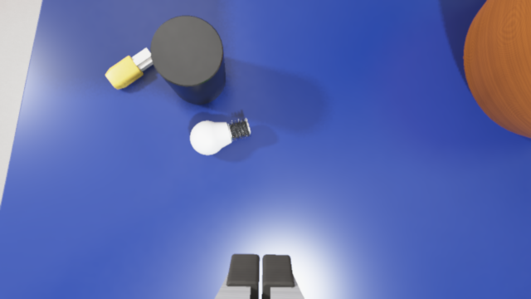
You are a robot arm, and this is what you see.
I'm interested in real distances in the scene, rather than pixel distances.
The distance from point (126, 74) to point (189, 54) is 8.4 centimetres.
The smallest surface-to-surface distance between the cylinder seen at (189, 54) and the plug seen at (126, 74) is 1.4 centimetres.
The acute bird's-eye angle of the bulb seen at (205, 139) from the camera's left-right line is 15°.
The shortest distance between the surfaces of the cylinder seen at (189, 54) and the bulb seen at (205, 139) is 1.6 centimetres.
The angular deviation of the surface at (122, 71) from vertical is 90°.
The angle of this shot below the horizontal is 84°.
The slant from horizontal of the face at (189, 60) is 0°.
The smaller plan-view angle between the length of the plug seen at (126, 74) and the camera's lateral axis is 37°.
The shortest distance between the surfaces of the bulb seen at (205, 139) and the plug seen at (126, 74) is 6.3 centimetres.
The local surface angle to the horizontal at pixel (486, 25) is 77°.
